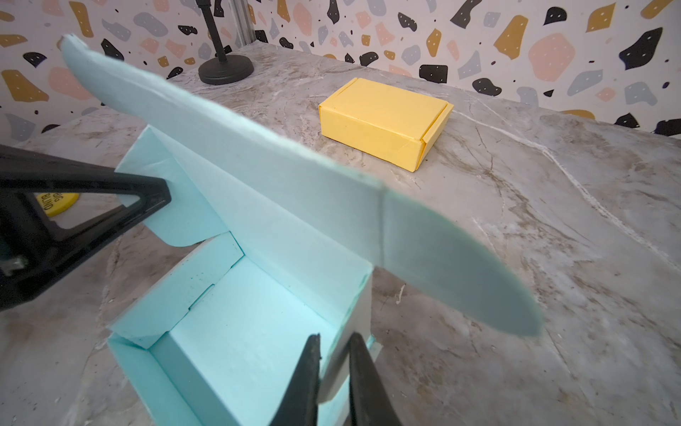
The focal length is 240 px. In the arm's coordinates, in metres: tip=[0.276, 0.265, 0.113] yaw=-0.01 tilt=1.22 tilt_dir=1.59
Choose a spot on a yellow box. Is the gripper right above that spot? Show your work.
Yellow box: at (386, 120)
Where the gripper would land: (332, 346)
Gap right in the image: about 0.064 m
Gap up in the image: about 0.254 m
Image right, in the arm's axes = (cos(yaw), sin(yaw)) = (cos(-0.01), sin(-0.01)) = (1.000, -0.010)
Image up, in the arm's axes = (-sin(yaw), cos(yaw)) = (0.010, 1.000)
Move = gap right * image right + gap up * image up = 0.064 * (1.000, -0.010) + 0.254 * (0.010, 1.000) = (0.067, 0.253) m
New position = tip + move = (0.276, 0.265) + (0.067, 0.253) = (0.343, 0.518) m
Length of the move = sqrt(0.067^2 + 0.253^2) = 0.262 m
Lined up (within 0.02 m)? 0.262 >= 0.02, so no
